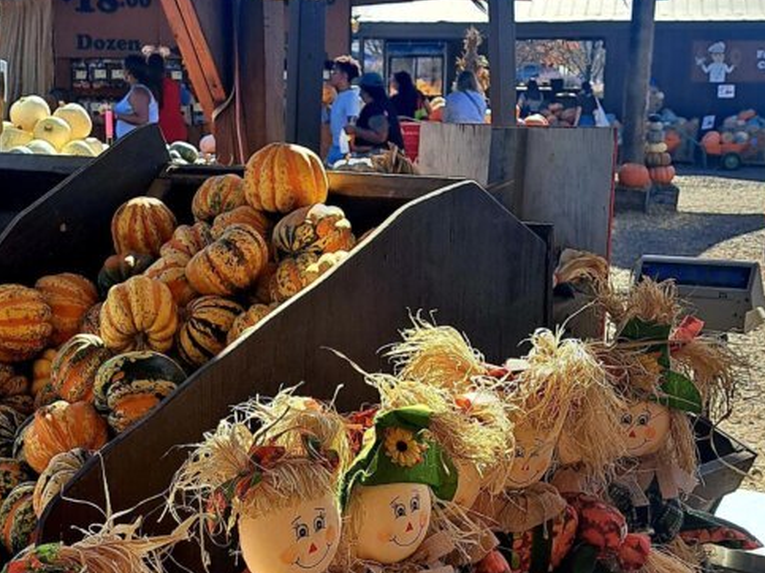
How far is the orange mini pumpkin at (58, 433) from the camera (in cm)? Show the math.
Endpoints: (20, 455), (104, 420)
Actual size ≈ 18.1 cm
Size in pixels = √((104 − 20)² + (455 − 420)²) = 91 px
Focal length ≈ 1220 px
Depth = focal length × actual size / size in pixels = 1220 × 18.1 / 91 = 242.7 cm
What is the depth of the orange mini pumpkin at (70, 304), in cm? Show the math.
Endpoints: (46, 275), (66, 341)
Actual size ≈ 16.5 cm
Size in pixels = √((66 − 46)² + (341 − 275)²) = 69 px
Depth = focal length × actual size / size in pixels = 1220 × 16.5 / 69 = 291.7 cm
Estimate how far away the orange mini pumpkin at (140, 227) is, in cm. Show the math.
Endpoints: (111, 227), (176, 227)
Actual size ≈ 16.7 cm
Size in pixels = 176 − 111 = 65 px
Depth = focal length × actual size / size in pixels = 1220 × 16.7 / 65 = 313.4 cm
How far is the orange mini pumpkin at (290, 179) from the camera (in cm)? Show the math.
Endpoints: (242, 179), (327, 179)
Actual size ≈ 19.9 cm
Size in pixels = 327 − 242 = 85 px
Depth = focal length × actual size / size in pixels = 1220 × 19.9 / 85 = 285.6 cm
